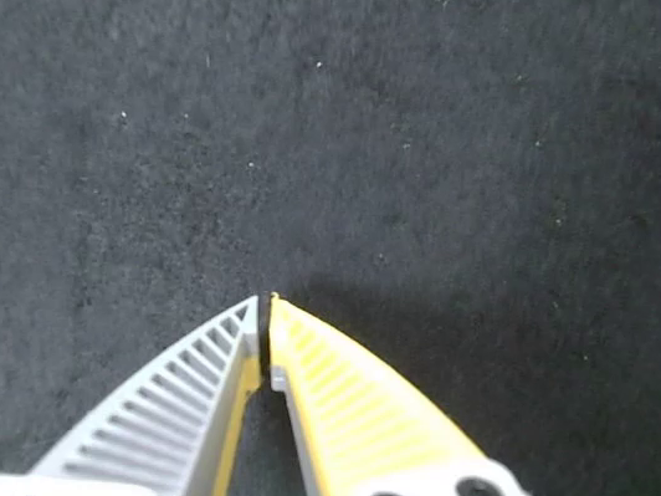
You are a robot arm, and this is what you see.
Report the depth value at the surface at (143, 385). [m]
Somewhere near 0.099 meters.
Report the depth value at the surface at (635, 364). [m]
Somewhere near 0.160 meters.
Report the depth value at the surface at (620, 0). [m]
Somewhere near 0.169 meters.
